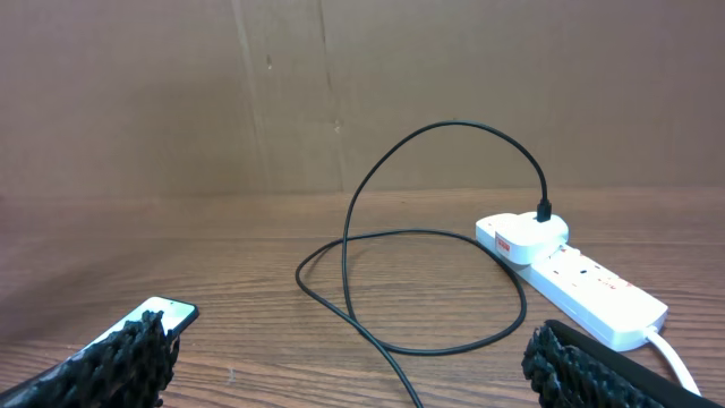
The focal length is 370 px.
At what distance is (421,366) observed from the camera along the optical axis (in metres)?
0.306

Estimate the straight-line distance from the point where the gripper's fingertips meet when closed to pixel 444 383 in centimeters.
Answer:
23.3

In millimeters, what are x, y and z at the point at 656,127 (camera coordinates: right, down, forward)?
(426, -107, 521)

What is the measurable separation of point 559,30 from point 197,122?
1.952 feet

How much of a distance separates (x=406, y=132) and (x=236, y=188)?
344 mm

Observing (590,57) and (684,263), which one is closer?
(684,263)

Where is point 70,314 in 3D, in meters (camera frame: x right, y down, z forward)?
(-0.336, 0.130, 0.423)

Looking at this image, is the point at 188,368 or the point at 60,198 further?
the point at 60,198

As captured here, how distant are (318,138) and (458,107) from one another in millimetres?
234

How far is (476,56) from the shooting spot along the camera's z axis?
52.7 centimetres

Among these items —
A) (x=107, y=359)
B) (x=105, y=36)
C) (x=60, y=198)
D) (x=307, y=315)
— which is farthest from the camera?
(x=60, y=198)

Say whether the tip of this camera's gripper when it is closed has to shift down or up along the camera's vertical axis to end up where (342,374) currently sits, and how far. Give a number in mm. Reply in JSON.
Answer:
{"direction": "down", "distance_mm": 110}

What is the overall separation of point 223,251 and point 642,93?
625 mm

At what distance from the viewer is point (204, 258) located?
501 millimetres

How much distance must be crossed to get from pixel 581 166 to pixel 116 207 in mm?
836

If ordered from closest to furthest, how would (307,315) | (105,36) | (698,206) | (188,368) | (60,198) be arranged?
(188,368)
(307,315)
(698,206)
(105,36)
(60,198)

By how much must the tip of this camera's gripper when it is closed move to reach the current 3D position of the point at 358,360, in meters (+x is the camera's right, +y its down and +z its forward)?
(0.000, 0.103, 0.225)

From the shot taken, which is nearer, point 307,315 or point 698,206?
point 307,315

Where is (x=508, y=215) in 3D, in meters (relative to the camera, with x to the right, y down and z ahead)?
(0.187, 0.017, 0.462)

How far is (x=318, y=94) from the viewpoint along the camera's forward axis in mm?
597

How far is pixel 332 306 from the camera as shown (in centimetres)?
36.9

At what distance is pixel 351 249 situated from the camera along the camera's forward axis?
1.583ft

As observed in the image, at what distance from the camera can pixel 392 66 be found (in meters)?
0.556

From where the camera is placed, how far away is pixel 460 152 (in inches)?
23.33

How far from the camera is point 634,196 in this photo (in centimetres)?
52.6

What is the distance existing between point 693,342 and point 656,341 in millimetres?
42

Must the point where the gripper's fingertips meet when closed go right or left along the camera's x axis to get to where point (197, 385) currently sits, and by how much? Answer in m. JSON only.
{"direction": "left", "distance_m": 0.139}
